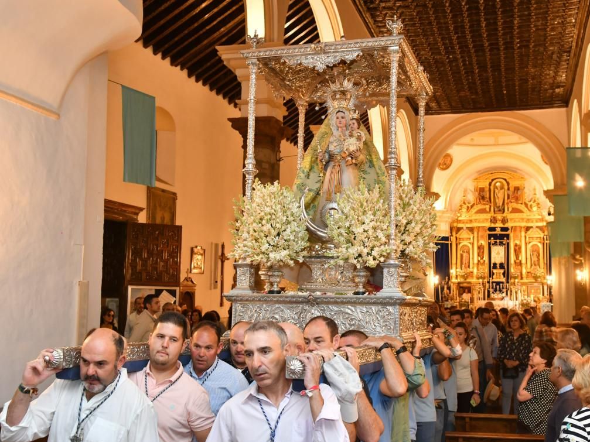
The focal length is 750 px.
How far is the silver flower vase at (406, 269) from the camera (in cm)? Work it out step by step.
Edge pixels: (403, 258), (402, 284)
Actual size ≈ 24.0 cm
Size in the image = √((403 − 402)² + (284 − 258)²) = 26 px
Distance from the camera = focal length × actual size ÷ size in the image = 750 × 24.0 ÷ 26 = 692.3 cm
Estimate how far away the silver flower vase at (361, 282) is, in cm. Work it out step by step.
Edge pixels: (361, 267), (361, 295)
Actual size ≈ 23.7 cm
Size in the image = 295 − 267 = 28 px
Distance from the camera = focal length × actual size ÷ size in the image = 750 × 23.7 ÷ 28 = 634.8 cm
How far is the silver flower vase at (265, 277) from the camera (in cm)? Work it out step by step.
Edge pixels: (264, 265), (264, 292)
Actual size ≈ 23.6 cm
Size in the image = 292 − 265 = 27 px
Distance from the camera = focal length × actual size ÷ size in the image = 750 × 23.6 ÷ 27 = 655.6 cm
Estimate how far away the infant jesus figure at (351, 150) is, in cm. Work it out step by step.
Edge pixels: (359, 130), (358, 166)
Actual size ≈ 33.6 cm
Size in the image = √((359 − 358)² + (166 − 130)²) = 36 px
Distance from the camera = focal length × actual size ÷ size in the image = 750 × 33.6 ÷ 36 = 700.0 cm
